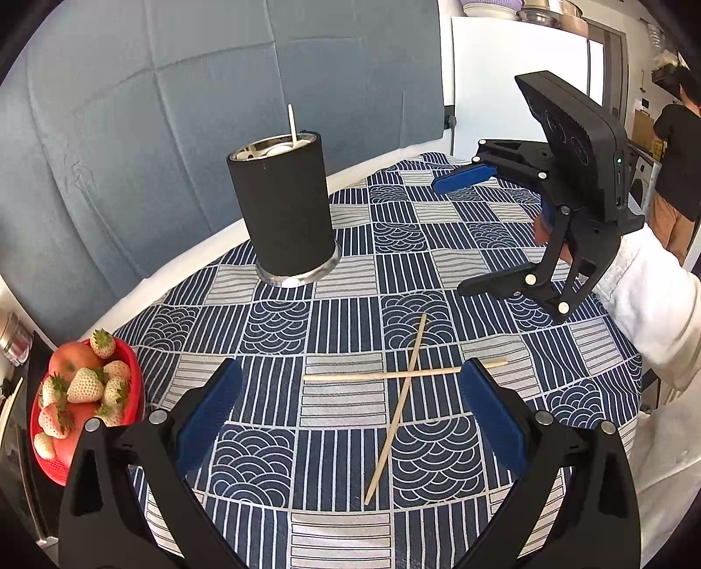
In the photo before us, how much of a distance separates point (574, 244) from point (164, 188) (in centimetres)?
48.4

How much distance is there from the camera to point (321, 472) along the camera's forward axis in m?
0.17

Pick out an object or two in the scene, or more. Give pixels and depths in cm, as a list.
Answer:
- chopsticks (398,411): 20.1 cm
- patterned cloth (350,272): 33.5 cm
- black holder (282,205): 25.9 cm

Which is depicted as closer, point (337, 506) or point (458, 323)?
point (337, 506)

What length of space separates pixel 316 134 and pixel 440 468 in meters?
0.34

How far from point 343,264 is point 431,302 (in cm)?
12.3

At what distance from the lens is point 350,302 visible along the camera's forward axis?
11.75 inches

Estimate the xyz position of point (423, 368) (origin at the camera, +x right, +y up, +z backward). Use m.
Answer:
(0.068, -0.076, -0.231)

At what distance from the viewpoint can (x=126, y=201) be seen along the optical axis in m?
0.28

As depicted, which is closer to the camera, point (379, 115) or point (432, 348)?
point (432, 348)

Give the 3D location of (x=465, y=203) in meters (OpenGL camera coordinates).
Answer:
(0.213, 0.149, -0.448)

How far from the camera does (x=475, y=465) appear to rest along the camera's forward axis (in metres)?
0.16

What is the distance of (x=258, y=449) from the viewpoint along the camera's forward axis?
185 mm

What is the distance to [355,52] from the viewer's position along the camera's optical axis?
412mm

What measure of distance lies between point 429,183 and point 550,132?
0.40 meters

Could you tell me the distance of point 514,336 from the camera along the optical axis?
9.49 inches

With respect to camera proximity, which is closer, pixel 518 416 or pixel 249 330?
pixel 518 416

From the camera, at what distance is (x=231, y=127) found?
0.35m
